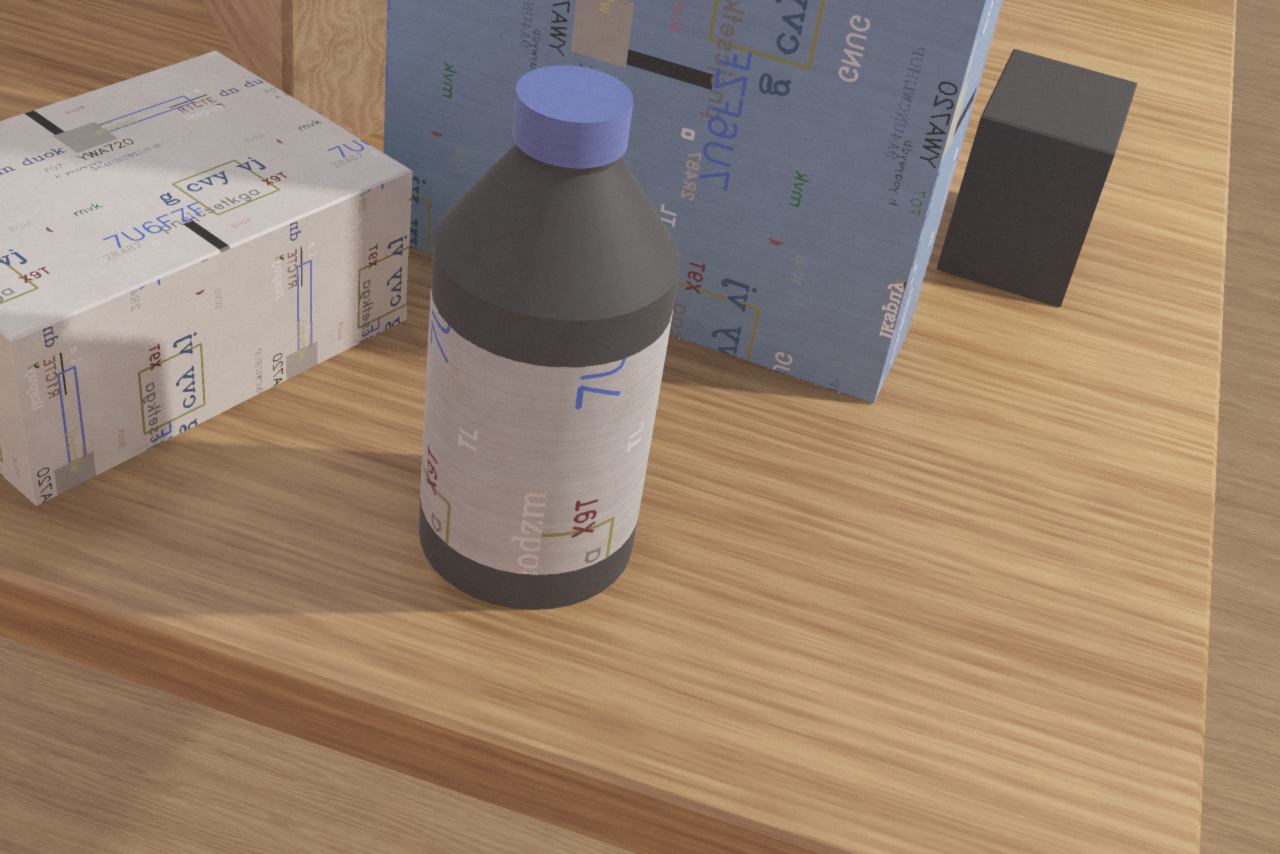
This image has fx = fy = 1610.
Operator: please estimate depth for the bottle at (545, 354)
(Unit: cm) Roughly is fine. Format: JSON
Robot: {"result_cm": 42}
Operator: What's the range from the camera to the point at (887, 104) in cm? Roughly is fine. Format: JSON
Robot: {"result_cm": 51}
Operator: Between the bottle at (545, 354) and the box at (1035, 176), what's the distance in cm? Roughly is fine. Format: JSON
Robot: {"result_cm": 27}
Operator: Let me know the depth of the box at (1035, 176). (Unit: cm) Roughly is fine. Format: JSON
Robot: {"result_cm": 62}
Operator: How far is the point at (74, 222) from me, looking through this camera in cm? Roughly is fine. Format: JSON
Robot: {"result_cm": 50}
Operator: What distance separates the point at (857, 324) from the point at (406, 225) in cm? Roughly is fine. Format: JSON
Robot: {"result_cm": 16}
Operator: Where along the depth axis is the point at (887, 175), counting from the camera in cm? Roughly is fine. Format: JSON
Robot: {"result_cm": 53}
